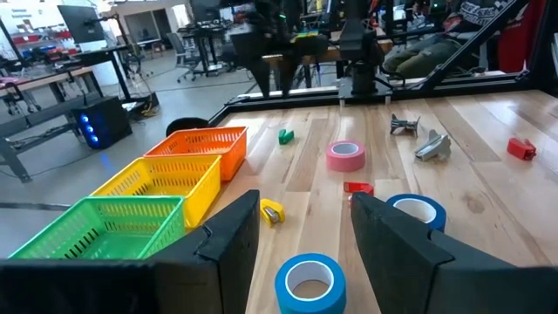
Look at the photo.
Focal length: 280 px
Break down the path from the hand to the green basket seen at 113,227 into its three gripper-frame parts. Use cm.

23.3 left, 15.6 down, 22.2 forward

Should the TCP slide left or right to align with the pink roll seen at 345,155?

right

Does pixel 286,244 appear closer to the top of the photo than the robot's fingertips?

no

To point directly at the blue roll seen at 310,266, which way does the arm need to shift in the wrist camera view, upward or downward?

down

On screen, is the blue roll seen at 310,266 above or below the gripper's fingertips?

below

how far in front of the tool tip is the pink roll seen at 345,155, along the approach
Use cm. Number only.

31.2

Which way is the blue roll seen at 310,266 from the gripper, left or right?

right

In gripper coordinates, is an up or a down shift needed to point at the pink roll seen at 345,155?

down

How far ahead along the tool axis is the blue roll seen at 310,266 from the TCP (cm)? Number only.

11.6

